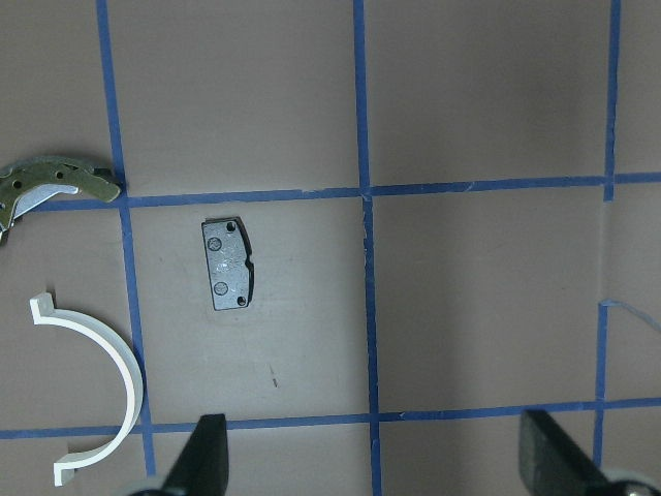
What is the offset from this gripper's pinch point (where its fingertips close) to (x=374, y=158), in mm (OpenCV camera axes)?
(28, -147, 310)

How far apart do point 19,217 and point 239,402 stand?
28.8 cm

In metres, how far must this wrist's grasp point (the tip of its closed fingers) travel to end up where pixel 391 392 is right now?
0.36

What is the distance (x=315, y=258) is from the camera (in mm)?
484

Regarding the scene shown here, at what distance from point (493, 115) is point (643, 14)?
0.556 feet

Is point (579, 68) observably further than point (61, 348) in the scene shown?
No

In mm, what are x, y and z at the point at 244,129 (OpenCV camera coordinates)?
(-86, -117, 464)

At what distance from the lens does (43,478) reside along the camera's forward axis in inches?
20.29

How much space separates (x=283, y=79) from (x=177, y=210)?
0.17 meters

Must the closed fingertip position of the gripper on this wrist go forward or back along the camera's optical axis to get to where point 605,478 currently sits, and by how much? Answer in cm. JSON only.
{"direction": "back", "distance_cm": 4.8}

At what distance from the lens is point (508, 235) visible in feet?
1.58

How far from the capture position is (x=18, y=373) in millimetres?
498

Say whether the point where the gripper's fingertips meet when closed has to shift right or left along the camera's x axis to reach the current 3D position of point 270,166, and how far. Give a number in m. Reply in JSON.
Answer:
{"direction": "left", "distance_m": 0.074}

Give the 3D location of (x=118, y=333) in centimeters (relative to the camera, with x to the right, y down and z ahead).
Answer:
(-22.1, 8.6, 49.3)

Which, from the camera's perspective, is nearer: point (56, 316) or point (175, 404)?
point (56, 316)

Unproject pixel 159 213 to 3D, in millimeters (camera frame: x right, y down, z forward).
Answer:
(-172, -36, 475)

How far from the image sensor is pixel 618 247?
48.6 cm

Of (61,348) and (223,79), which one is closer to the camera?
(223,79)

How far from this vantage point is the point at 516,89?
0.46 metres

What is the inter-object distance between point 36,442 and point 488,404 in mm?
483

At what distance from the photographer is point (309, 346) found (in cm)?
49.7

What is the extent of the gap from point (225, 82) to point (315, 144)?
103mm

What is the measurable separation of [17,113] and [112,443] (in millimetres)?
341

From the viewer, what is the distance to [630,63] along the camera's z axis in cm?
46.0

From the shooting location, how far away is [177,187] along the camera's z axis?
472 millimetres
